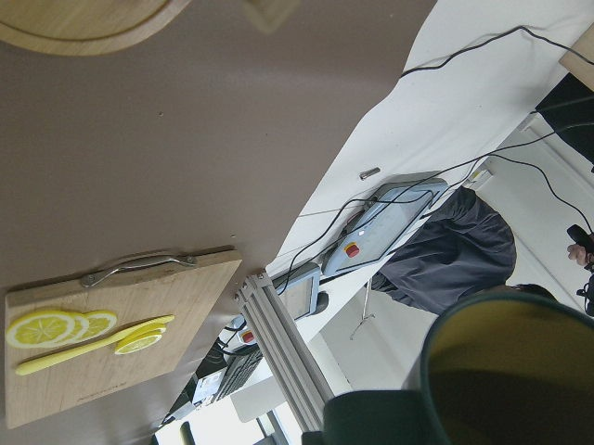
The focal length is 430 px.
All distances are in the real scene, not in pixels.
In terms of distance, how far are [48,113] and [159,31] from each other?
0.08 m

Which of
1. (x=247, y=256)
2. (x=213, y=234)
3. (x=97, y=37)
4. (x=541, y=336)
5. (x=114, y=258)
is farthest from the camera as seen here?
(x=247, y=256)

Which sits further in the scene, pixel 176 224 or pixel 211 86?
pixel 176 224

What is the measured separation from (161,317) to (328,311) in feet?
3.20

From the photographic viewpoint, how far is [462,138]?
35.06 inches

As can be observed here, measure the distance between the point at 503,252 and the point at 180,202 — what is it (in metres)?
1.36

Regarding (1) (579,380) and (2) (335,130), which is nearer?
(1) (579,380)

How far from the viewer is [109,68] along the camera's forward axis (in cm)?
25.8

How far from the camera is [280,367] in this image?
1.840 ft

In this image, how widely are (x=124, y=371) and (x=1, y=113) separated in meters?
0.47

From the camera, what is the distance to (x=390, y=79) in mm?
408

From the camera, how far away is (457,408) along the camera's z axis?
184mm

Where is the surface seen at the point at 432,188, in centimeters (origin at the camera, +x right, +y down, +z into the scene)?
(29.5, -7.9, 94.0)

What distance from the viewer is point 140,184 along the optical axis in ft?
1.16

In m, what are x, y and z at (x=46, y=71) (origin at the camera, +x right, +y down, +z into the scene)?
(-0.140, -0.086, 0.240)

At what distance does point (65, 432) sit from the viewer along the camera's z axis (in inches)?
29.73

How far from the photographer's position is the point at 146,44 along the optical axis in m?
0.26

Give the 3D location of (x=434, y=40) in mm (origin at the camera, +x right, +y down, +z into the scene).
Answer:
(184, -248, 578)

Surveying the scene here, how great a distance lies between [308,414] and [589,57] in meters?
0.80

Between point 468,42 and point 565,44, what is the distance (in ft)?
1.00

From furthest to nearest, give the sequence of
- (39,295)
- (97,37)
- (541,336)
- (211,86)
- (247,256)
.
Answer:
(247,256) → (39,295) → (211,86) → (97,37) → (541,336)

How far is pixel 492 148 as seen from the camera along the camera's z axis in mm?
1030

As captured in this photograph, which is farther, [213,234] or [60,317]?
[213,234]
